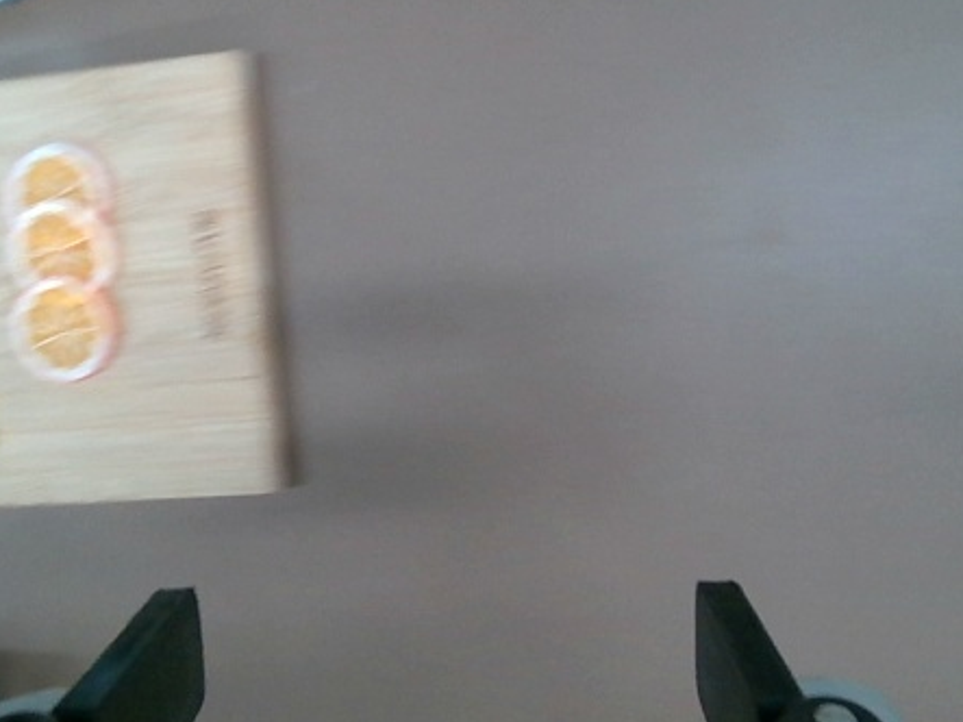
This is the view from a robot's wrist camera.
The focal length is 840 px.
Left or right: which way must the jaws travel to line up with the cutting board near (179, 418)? Left, judging by the image.
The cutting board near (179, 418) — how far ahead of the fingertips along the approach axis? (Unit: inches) Roughly 11.5 inches ahead of the tips.
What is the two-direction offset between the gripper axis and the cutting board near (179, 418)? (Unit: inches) Move the gripper 6.5 inches to the left and 1.7 inches down.
